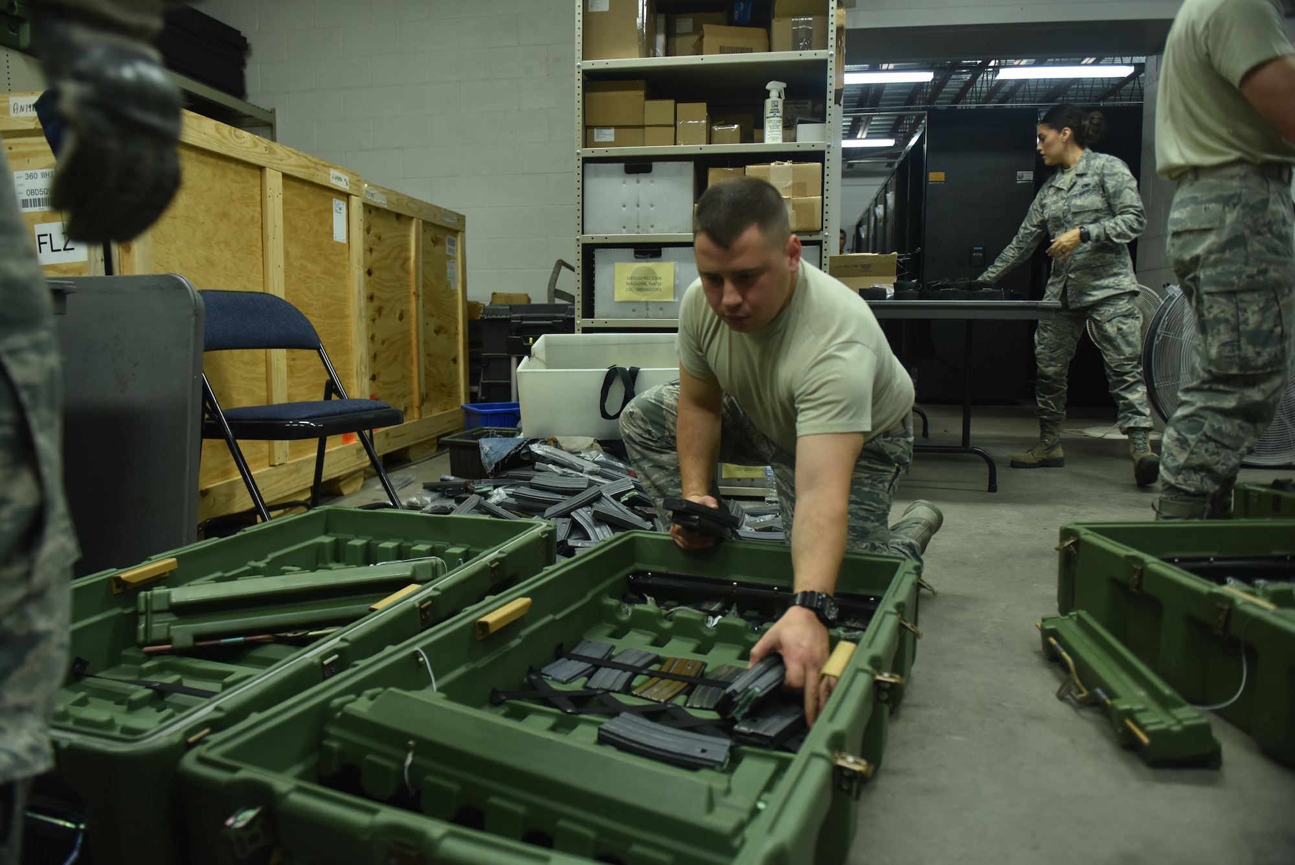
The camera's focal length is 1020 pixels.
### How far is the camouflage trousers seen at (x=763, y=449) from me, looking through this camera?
~6.8 ft.

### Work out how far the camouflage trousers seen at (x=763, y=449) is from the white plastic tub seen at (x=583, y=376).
~3.3 ft.

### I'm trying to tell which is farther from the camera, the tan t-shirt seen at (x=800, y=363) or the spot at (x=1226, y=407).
The spot at (x=1226, y=407).

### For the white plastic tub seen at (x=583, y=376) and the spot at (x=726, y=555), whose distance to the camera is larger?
The white plastic tub seen at (x=583, y=376).

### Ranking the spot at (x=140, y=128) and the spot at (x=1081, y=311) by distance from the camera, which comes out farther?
The spot at (x=1081, y=311).

